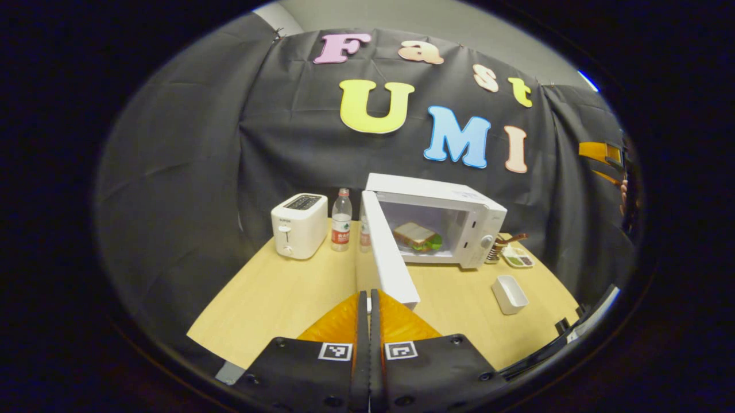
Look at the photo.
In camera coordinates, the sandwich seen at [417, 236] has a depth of 63.8 cm.
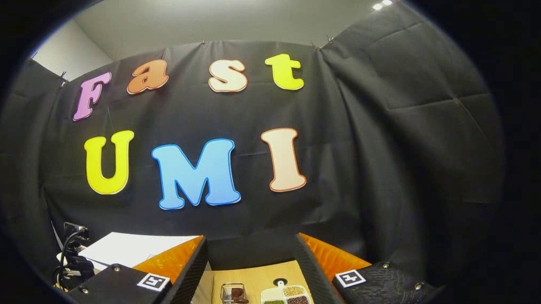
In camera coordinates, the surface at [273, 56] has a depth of 84.3 cm.
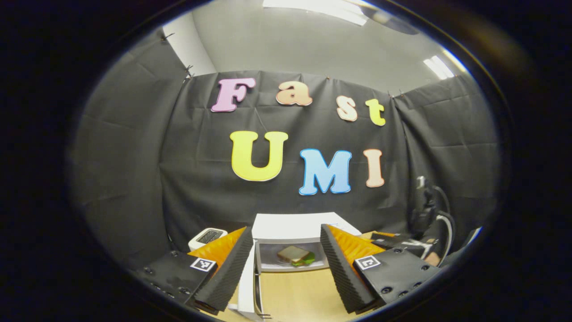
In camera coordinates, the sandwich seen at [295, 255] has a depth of 55.7 cm.
